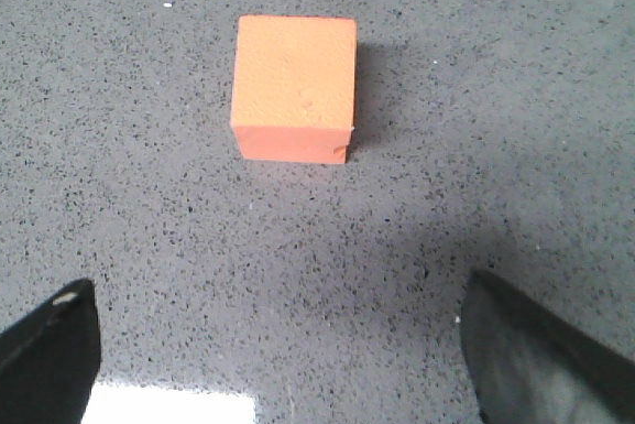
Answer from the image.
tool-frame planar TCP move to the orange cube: Right by 0.4cm / up by 2.5cm
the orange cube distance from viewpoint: 27.0cm
